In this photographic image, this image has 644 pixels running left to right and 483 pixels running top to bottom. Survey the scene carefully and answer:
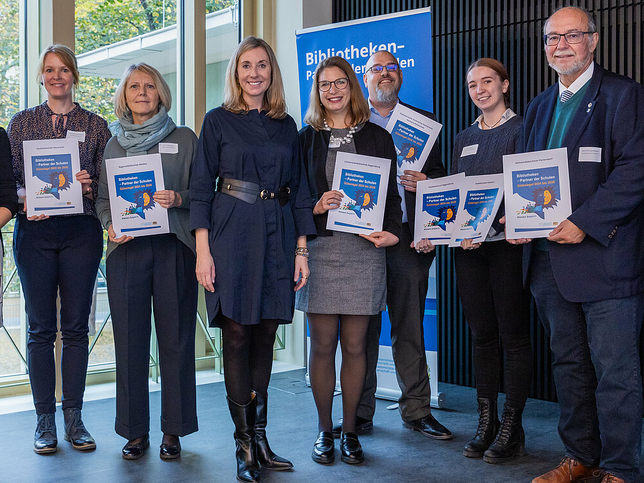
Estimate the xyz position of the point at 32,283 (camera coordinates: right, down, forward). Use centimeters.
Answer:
(-132, 19, 311)

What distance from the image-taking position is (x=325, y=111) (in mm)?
3094

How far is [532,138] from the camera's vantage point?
109 inches

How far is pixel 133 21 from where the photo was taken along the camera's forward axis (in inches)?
194

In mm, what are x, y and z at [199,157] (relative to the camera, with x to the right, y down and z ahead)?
(-503, -346, 2800)

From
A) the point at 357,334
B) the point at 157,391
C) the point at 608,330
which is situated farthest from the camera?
the point at 157,391

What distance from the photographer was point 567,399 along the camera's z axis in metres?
2.69

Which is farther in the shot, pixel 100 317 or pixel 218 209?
pixel 100 317

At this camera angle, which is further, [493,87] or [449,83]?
[449,83]

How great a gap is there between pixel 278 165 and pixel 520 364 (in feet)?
4.61

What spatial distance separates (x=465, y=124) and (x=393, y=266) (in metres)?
1.68

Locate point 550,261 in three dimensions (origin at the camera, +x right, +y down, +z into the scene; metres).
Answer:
(0.89, 0.08, 2.62)

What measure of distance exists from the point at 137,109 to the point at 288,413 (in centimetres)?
190

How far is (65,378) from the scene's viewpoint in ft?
10.6

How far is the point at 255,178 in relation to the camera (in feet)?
9.09

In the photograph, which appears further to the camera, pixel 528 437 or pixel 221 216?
pixel 528 437

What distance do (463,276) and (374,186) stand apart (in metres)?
0.62

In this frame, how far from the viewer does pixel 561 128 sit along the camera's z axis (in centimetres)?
262

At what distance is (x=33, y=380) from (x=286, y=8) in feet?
11.8

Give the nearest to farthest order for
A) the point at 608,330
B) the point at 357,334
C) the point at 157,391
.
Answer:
the point at 608,330, the point at 357,334, the point at 157,391

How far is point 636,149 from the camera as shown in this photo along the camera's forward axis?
2427mm

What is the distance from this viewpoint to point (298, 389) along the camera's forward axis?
4.54 metres

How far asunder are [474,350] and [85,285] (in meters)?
1.85
